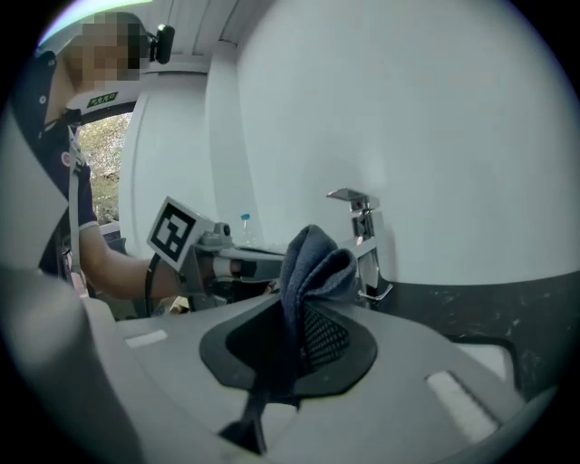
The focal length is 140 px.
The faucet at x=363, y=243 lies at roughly 0.189 meters from the camera.
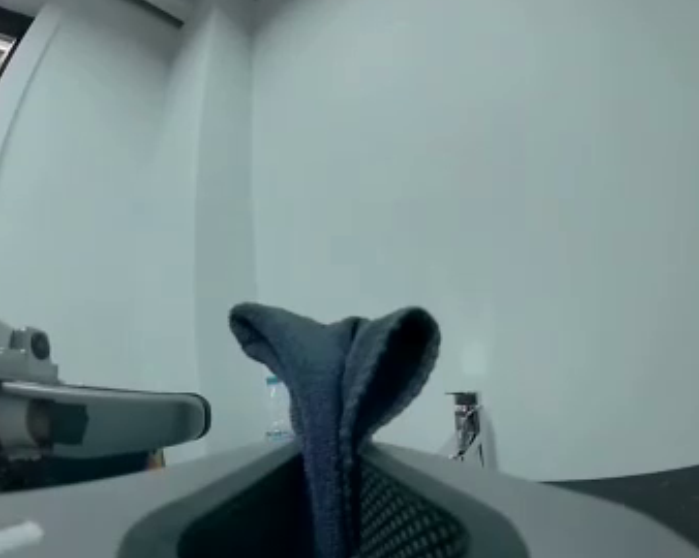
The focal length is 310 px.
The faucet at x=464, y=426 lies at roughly 0.441 meters from the camera.
